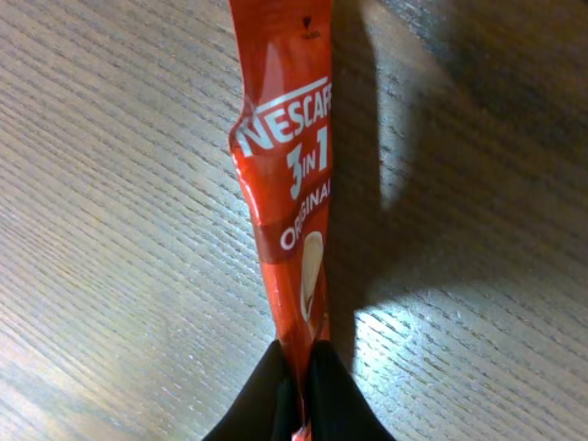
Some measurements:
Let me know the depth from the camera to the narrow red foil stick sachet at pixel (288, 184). 7.1 centimetres
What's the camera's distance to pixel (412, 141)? 7.6 centimetres
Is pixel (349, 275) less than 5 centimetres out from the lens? No
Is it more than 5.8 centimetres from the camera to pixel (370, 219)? Yes
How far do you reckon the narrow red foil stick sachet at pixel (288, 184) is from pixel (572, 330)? 6.6 centimetres
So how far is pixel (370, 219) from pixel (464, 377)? 4.8 centimetres
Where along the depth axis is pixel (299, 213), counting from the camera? 7.5 centimetres
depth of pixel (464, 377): 9.7 centimetres
